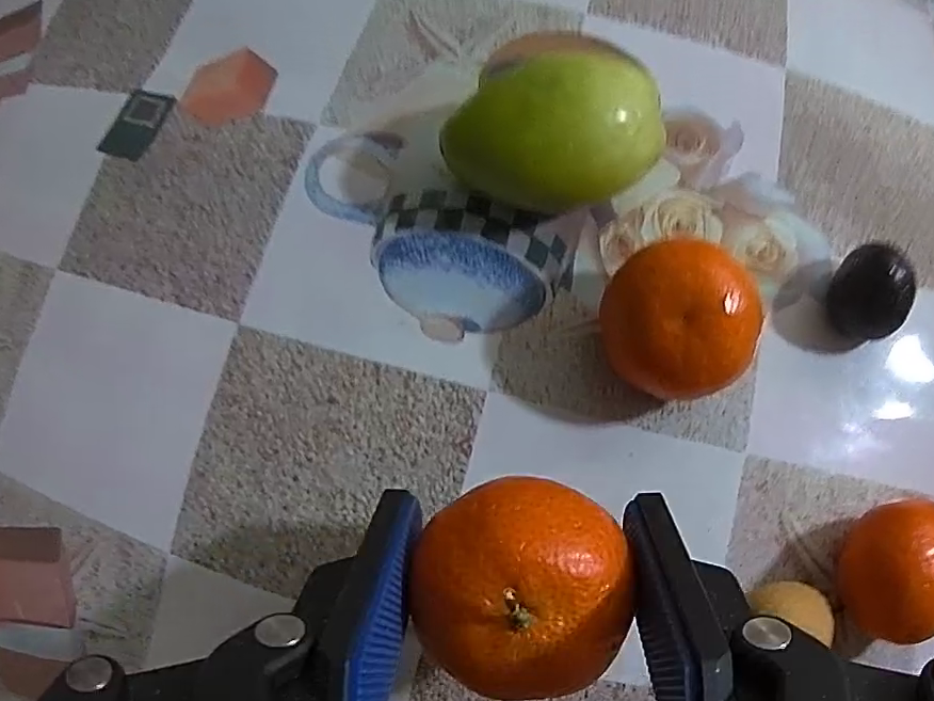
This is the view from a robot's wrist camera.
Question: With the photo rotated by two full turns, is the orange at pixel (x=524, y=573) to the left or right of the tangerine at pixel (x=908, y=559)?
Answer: Left

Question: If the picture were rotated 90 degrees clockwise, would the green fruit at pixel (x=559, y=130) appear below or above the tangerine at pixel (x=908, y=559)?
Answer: Above

